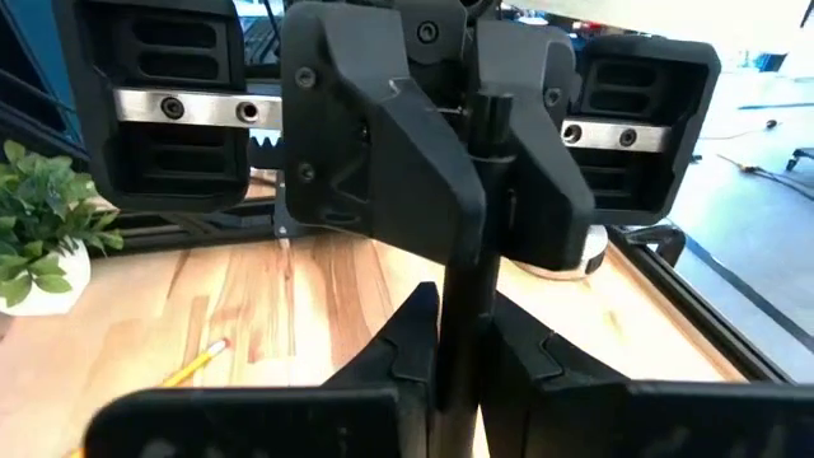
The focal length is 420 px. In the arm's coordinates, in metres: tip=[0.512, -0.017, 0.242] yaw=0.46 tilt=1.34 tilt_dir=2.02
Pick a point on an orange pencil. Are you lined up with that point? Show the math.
Orange pencil: pixel (201, 360)
Where the gripper would land, going straight down: (455, 302)
Offset right in the image: about -0.191 m
Offset up in the image: about 0.163 m, after correcting for the viewing angle (in raw pixels, the point is below the landing spot)
Image right, in the arm's axes = (cos(yaw), sin(yaw)) = (cos(0.46), sin(0.46)) = (0.896, 0.444)
Image up, in the arm's axes = (-sin(yaw), cos(yaw)) = (-0.444, 0.896)
Move = offset right * image right + offset up * image up = -0.191 * (0.896, 0.444) + 0.163 * (-0.444, 0.896) = (-0.244, 0.061) m
New position = tip + move = (0.512, -0.017) + (-0.244, 0.061) = (0.268, 0.044) m
Distance to move = sqrt((-0.244)^2 + 0.061^2) = 0.252 m
Lined up (within 0.02 m)? 0.252 >= 0.02, so no
